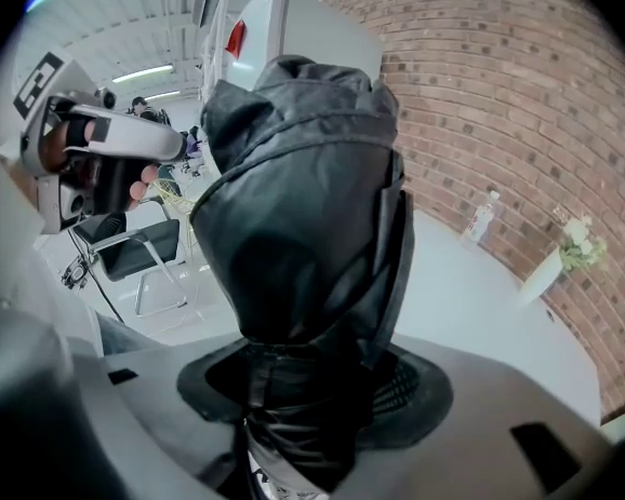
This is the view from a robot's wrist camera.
Seen from the camera, the spot at [174, 279] lies at a depth of 82.7 cm.
Seen from the camera, the spot at [404, 332] lies at a depth of 25.2 cm.
Seen from the camera, the spot at [376, 276] lies at a depth of 7.0 cm.
